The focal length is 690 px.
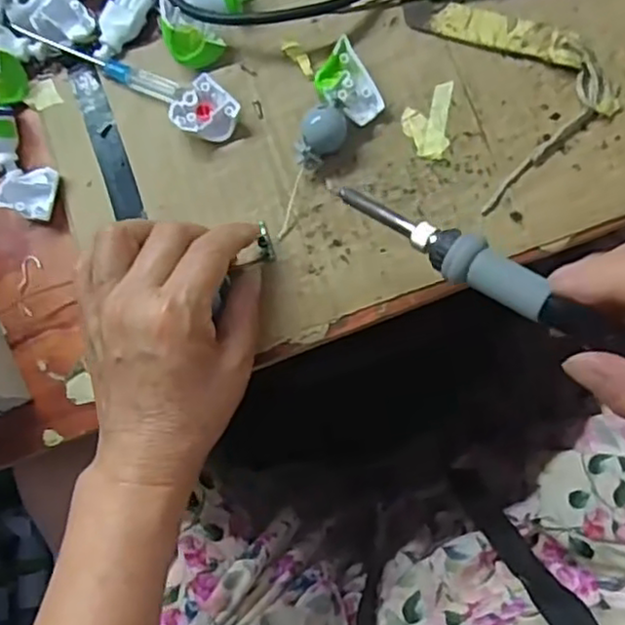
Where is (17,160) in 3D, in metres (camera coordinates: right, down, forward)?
(-0.173, -0.089, 0.400)

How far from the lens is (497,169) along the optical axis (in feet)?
1.182

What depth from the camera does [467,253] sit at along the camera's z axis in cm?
28.8

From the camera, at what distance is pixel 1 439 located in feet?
1.283

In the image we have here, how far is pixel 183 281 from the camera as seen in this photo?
0.311 metres

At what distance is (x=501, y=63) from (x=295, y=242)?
14.5 cm

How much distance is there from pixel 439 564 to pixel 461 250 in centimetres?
22.8

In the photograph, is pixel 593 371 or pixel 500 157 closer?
pixel 593 371

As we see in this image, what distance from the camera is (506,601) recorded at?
1.314ft

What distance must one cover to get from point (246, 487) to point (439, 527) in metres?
0.156

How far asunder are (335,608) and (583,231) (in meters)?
0.276

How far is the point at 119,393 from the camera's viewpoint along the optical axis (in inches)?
12.32

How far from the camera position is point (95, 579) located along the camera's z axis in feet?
0.963

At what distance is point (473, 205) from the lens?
360mm

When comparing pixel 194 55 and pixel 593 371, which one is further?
pixel 194 55

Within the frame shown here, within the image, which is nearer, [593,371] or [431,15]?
[593,371]

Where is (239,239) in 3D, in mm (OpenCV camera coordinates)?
(-36, -36, 339)

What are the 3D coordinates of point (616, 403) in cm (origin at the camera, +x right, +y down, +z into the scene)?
(11.2, 3.3, 25.4)

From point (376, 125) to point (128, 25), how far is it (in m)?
0.154

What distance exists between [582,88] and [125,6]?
258mm

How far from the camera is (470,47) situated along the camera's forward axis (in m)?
0.368

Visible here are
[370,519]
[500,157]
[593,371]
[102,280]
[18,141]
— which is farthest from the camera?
[370,519]

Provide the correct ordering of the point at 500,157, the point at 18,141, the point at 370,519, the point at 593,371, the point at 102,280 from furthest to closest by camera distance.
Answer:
the point at 370,519 > the point at 18,141 > the point at 500,157 > the point at 102,280 > the point at 593,371
